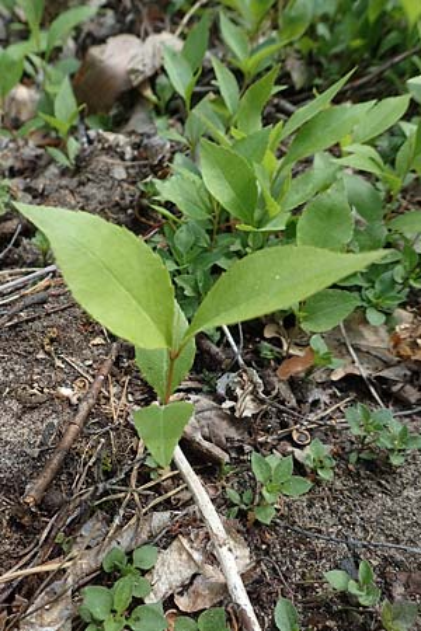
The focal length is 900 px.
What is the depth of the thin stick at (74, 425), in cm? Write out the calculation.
Edges: (119, 348), (27, 505)
Real size: about 6.5 cm
Size in the image = sqrt((119 - 27)^2 + (505 - 348)^2) = 182 px
Distance from the camera = focal length * real size / size in the image = 900 * 6.5 / 182 = 32.1 cm
